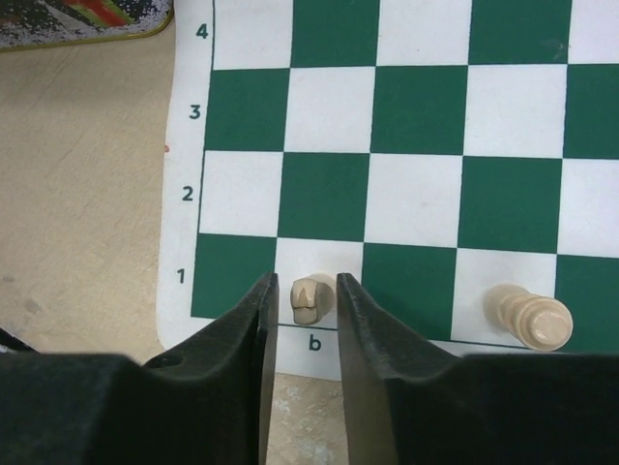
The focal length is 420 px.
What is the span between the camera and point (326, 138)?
0.18 m

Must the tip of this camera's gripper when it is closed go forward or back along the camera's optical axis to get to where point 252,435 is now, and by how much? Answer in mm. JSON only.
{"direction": "back", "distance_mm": 66}

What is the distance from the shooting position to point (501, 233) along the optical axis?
0.535 feet

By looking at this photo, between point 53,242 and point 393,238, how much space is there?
0.16m

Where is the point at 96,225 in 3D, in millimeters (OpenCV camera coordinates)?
(-101, -3, 199)

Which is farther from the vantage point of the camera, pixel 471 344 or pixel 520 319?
pixel 471 344

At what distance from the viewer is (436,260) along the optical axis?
16.7 centimetres

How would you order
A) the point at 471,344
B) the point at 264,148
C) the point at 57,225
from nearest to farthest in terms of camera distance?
the point at 471,344 < the point at 264,148 < the point at 57,225

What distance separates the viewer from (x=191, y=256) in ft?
0.62

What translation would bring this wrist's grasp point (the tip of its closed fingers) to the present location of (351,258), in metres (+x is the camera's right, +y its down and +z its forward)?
(0.018, -0.007, 0.025)

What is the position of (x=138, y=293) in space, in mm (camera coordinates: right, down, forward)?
(-79, 28, 193)

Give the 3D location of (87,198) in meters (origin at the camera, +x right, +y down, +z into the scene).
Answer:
(-0.106, -0.016, 0.201)

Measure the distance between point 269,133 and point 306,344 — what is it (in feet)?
0.30

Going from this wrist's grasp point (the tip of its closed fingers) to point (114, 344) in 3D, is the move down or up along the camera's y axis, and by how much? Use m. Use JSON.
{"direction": "down", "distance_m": 0.034}

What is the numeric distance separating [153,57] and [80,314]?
126 millimetres

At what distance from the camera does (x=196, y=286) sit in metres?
0.19

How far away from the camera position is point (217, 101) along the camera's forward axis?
18.9 centimetres

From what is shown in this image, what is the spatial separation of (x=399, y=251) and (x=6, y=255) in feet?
0.63

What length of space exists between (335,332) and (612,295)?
4.17 inches

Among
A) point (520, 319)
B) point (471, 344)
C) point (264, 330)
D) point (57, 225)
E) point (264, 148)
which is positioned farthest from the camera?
point (57, 225)

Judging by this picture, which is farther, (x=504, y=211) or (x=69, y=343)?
(x=69, y=343)

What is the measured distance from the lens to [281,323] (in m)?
0.18

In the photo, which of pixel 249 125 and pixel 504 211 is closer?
pixel 504 211

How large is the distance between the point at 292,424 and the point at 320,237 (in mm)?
80

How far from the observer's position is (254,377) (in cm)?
8.7

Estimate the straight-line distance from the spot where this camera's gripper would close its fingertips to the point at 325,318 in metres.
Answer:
0.03

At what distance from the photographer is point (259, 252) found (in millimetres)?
182
